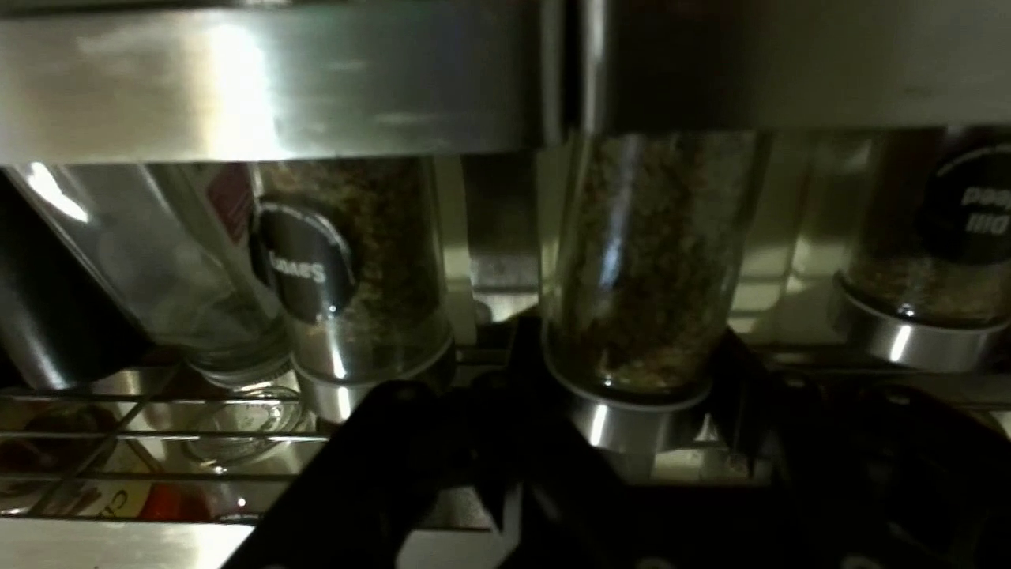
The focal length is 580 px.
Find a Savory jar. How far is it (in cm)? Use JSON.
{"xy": [379, 276], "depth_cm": 13.0}
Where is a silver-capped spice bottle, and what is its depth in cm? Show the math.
Position in the image: (648, 276)
Endpoints: (562, 232), (737, 274)
Span in the image = √((737 - 562)² + (274 - 232)²) = 180 px
Physical span ≈ 3.9 cm
Depth = focal length × physical span / span in the image = 580 × 3.9 / 180 = 12.6 cm
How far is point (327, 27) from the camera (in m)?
0.092
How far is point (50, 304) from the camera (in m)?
0.163
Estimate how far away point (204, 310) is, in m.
0.170
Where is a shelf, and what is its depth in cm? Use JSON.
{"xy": [790, 72], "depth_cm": 9.0}
